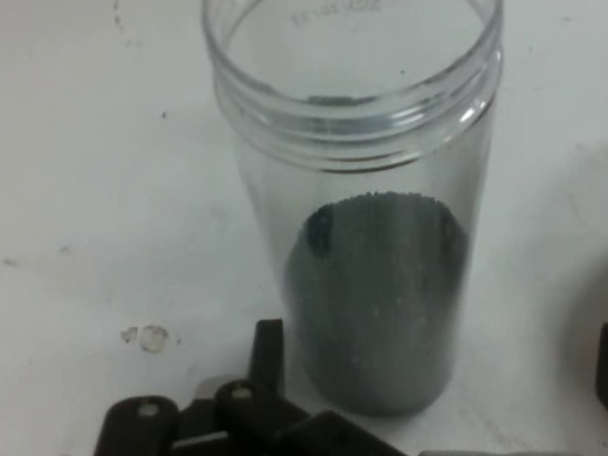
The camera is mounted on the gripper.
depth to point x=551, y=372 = 27 centimeters
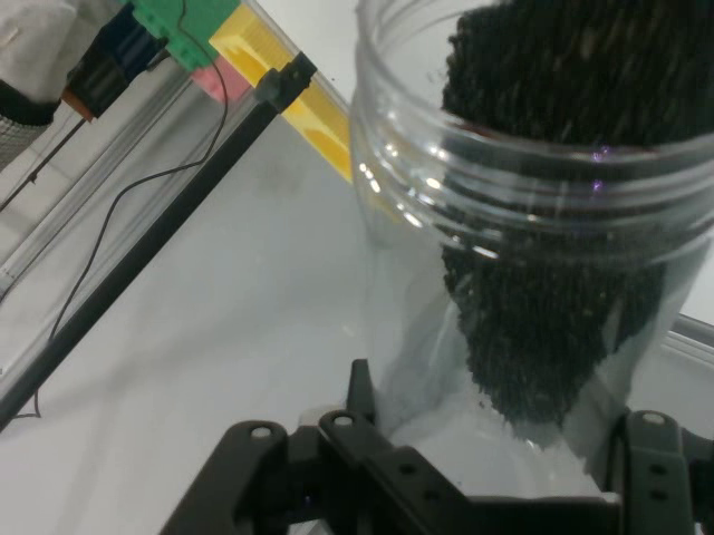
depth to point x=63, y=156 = 305 centimeters
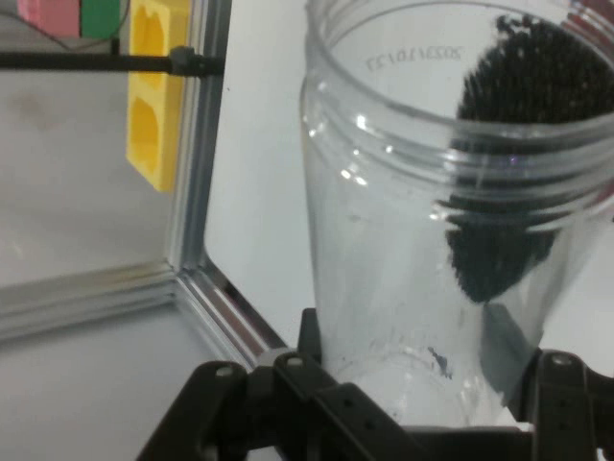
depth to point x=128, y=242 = 115 centimeters
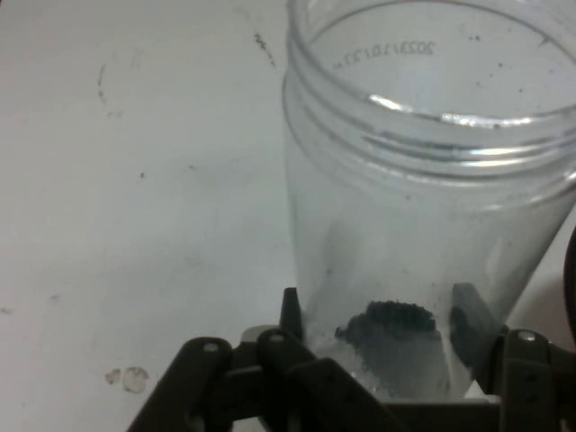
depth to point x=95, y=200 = 32 centimeters
